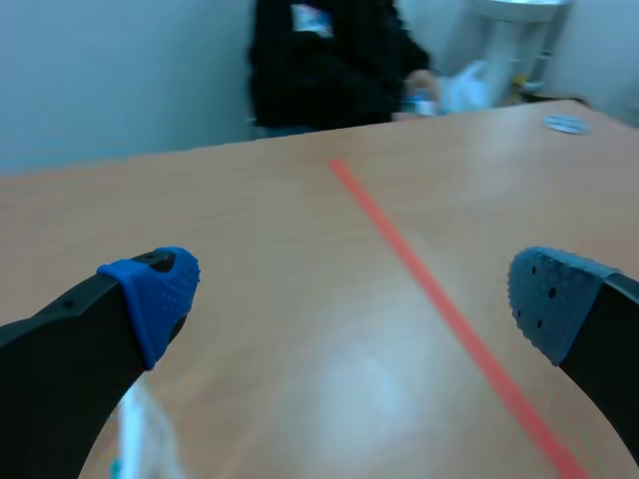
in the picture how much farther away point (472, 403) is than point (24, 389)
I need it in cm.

24.9

